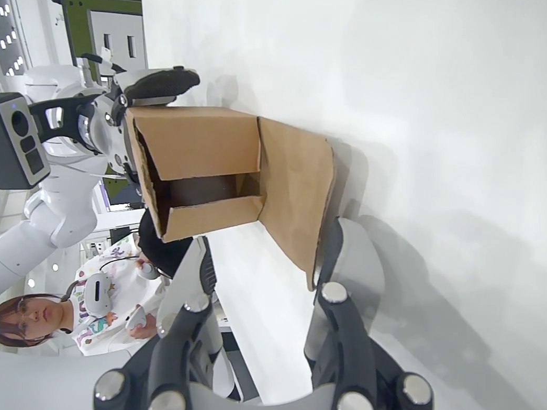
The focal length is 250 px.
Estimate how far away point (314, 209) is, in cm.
12.4
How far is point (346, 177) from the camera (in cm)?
11.5
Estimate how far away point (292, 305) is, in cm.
19.6
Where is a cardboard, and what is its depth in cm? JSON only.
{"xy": [210, 168], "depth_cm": 16.2}
